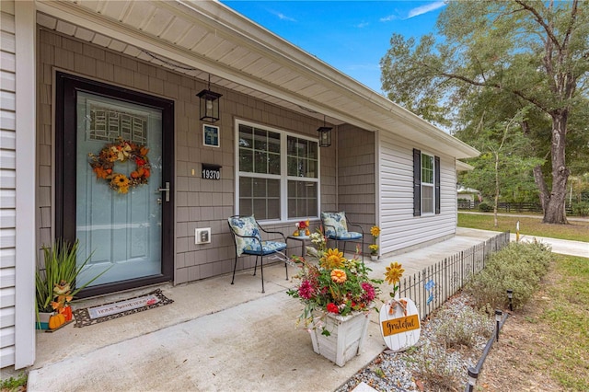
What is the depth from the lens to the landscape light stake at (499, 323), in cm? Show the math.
Edges: (498, 309), (498, 341)
True size across the view ≈ 26.0 cm
Apparent size = 341 − 309 = 32 px
Focal length ≈ 270 px
Distance = focal length × true size ÷ apparent size = 270 × 26.0 ÷ 32 = 219.4 cm
